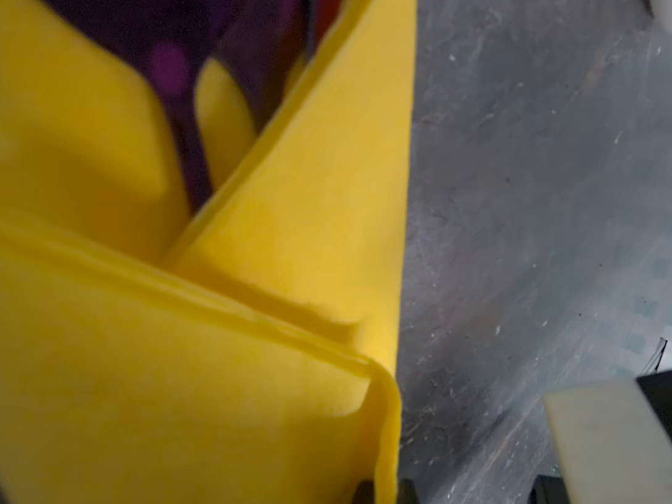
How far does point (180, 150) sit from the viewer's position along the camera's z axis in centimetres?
6.7

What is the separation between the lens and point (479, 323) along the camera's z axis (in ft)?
0.52

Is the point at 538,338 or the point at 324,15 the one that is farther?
the point at 538,338

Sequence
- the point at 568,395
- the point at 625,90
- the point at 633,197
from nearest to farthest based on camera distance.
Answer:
the point at 568,395 → the point at 625,90 → the point at 633,197

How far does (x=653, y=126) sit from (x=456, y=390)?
19.1 cm

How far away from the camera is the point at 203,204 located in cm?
7.0

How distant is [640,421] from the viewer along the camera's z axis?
0.243ft

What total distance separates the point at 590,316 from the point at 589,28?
0.18m

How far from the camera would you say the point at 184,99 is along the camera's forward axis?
66 mm

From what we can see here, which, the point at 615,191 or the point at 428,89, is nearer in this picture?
the point at 428,89

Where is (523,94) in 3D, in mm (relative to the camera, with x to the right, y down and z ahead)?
(61, -48, 130)

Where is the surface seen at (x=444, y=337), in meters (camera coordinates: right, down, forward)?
(0.039, 0.029, 0.144)

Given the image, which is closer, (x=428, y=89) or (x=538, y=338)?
(x=428, y=89)

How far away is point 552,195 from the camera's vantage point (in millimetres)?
166

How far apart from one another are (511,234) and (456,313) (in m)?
0.04

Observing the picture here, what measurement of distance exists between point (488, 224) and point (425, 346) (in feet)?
0.15

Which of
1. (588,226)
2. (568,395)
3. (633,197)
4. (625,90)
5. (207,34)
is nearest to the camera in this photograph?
(207,34)

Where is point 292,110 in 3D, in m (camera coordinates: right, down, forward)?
(-0.007, -0.022, 0.073)

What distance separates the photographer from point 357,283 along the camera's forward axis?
9.2 cm

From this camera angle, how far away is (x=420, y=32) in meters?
0.10

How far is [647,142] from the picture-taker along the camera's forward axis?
226mm

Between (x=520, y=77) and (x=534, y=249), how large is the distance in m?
0.07
